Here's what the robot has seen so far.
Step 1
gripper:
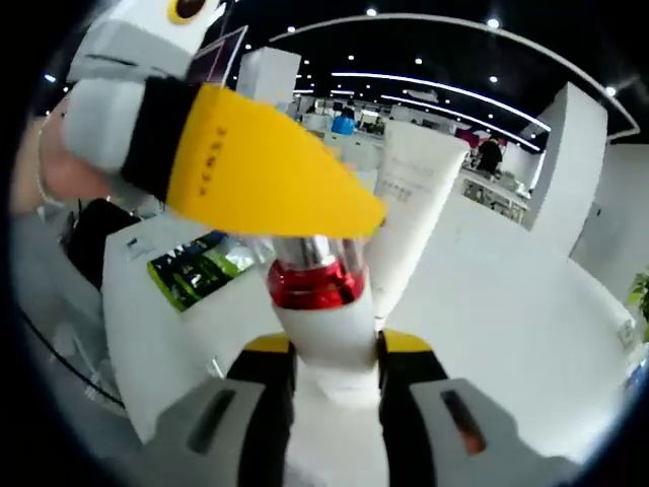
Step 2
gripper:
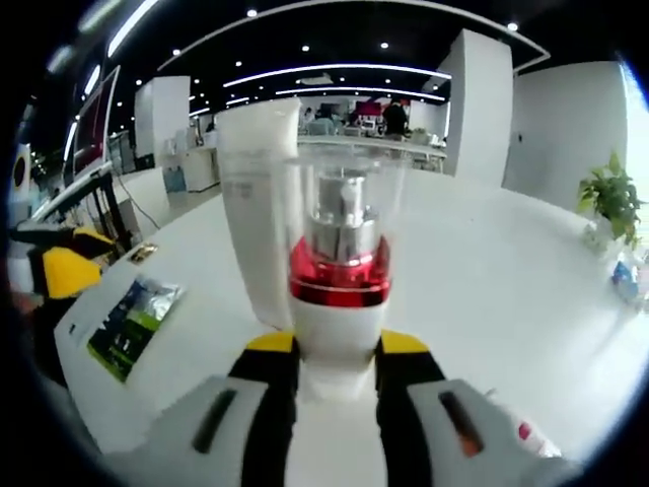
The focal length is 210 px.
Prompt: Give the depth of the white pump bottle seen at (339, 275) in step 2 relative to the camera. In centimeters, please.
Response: 6.6

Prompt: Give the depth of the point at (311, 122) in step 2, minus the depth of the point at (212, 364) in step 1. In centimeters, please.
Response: 357.2

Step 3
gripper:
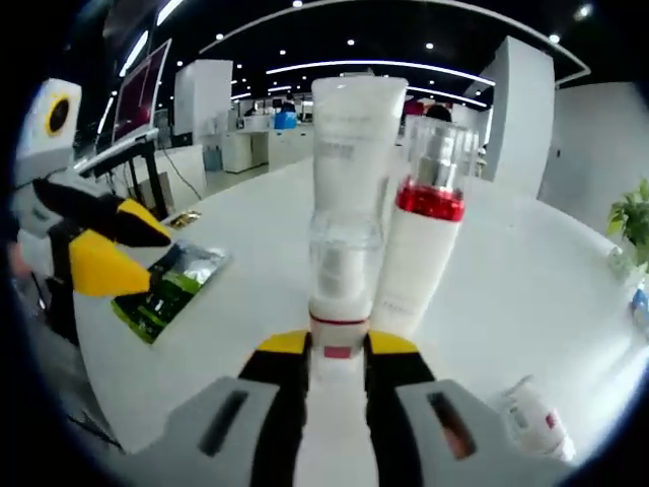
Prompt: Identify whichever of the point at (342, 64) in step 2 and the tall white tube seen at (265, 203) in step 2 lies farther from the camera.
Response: point at (342, 64) in step 2

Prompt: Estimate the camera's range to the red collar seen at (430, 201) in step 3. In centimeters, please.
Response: 9.6

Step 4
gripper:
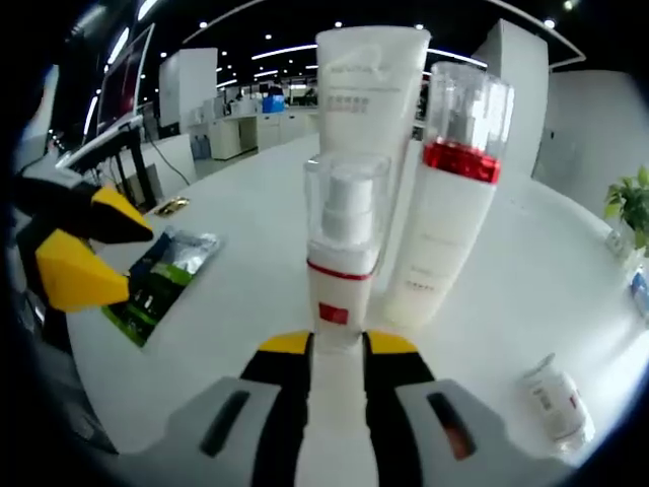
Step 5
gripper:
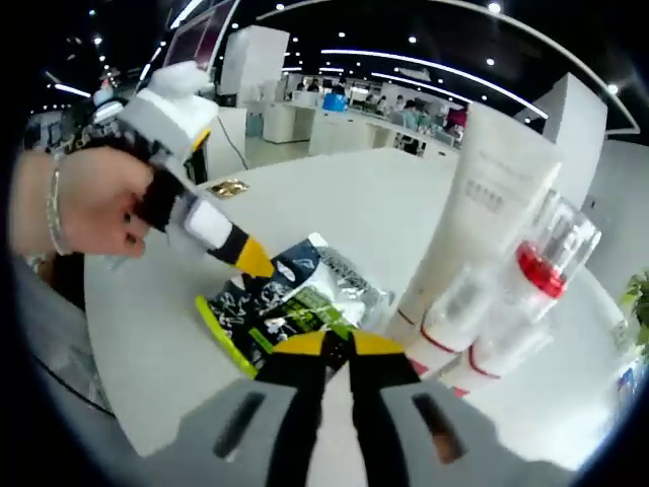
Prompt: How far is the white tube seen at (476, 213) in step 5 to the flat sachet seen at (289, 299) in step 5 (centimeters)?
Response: 15.8

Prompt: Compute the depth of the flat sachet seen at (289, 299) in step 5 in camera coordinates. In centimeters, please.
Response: 17.9

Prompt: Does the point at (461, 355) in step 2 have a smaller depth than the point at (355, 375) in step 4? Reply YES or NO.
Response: NO.

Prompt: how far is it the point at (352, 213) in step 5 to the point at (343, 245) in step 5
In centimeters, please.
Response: 8.8

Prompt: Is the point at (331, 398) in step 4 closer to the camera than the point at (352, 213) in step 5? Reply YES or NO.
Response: YES.

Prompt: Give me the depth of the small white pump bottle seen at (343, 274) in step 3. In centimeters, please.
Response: 8.1

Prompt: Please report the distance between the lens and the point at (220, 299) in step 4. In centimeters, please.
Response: 16.0

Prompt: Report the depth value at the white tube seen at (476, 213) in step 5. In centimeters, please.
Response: 9.6

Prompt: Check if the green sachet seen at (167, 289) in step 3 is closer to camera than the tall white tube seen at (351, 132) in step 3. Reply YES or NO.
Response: NO.

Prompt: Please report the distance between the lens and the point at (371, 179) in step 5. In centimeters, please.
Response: 49.2

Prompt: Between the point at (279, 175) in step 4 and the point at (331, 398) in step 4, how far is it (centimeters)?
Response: 39.0

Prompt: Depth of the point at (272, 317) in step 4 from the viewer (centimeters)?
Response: 15.2

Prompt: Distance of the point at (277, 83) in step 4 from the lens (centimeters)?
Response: 431.6

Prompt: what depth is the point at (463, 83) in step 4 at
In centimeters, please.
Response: 6.2

